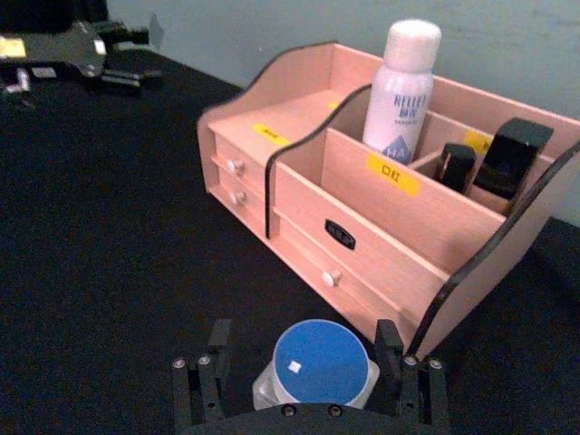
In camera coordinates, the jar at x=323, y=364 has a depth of 198 millimeters.
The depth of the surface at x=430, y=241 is 270 millimeters.
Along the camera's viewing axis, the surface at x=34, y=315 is 277 millimeters out.
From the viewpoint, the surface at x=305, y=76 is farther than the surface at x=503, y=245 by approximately 189 millimeters.
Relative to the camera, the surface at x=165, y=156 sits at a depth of 468 millimeters.
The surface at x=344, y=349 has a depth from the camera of 205 millimeters.
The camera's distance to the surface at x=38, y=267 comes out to 314 millimeters.
